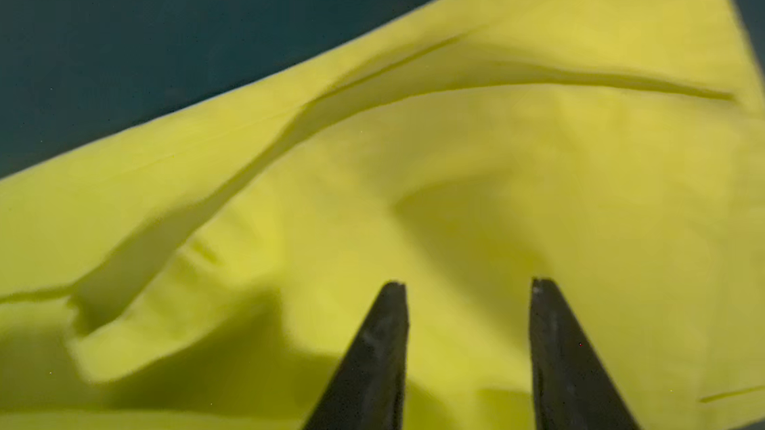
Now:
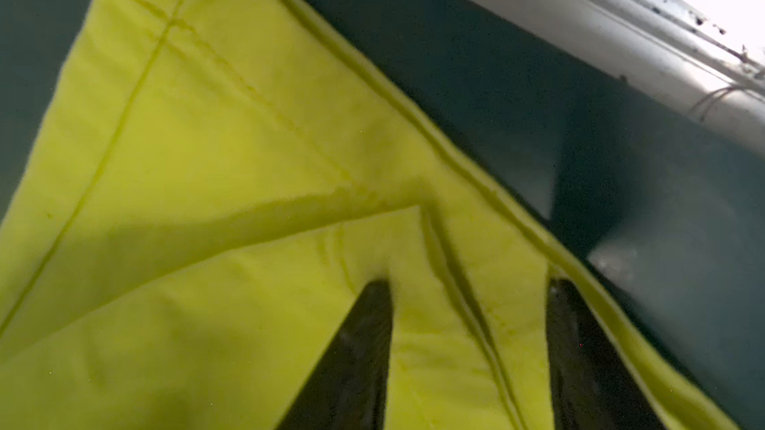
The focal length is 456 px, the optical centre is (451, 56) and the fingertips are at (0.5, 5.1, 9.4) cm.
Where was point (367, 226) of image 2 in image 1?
[699, 102]
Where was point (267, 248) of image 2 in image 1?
[629, 93]
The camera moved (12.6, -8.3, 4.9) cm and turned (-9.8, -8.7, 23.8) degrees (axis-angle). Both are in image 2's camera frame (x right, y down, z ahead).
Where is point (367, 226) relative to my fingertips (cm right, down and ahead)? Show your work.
Match in image 1: (699, 102)
Lens distortion: small
Without the rotation = (699, 102) rotated by (9.8, 8.7, -23.8) degrees = (782, -106)
Parallax in x = 782 - 367 = 415 px
Pixels from centre = 782 - 451 = 331 px
Depth = (focal length * move right - pixels from centre * move ahead) / parallax = (456 * 12.6 - 331 * 4.9) / 415 = (5745.6 - 1621.9) / 415 = 4123.7 / 415 = 9.9 cm
Right of the camera ≈ -1.8 cm
Down from the camera ≈ 3.5 cm
Offset = (right, down, depth) - fingertips = (-1.8, 3.5, 9.9) - (0.5, 5.1, 9.4) = (-2.3, -1.6, 0.5) cm
Between the fingers? maybe
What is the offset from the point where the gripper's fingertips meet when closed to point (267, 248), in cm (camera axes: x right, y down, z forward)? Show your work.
Match in image 1: (629, 93)
Lens distortion: small
Without the rotation = (629, 93) rotated by (9.8, 8.7, -23.8) degrees = (699, -80)
Parallax in x = 699 - 267 = 432 px
Pixels from centre = 699 - 451 = 248 px
Depth = (focal length * move right - pixels from centre * move ahead) / parallax = (456 * 12.6 - 248 * 4.9) / 432 = (5745.6 - 1215.2) / 432 = 4530.4 / 432 = 10.5 cm
Right of the camera ≈ -4.2 cm
Down from the camera ≈ 4.2 cm
Offset = (right, down, depth) - fingertips = (-4.2, 4.2, 10.5) - (0.5, 5.1, 9.4) = (-4.7, -0.9, 1.1) cm
Between the fingers? maybe
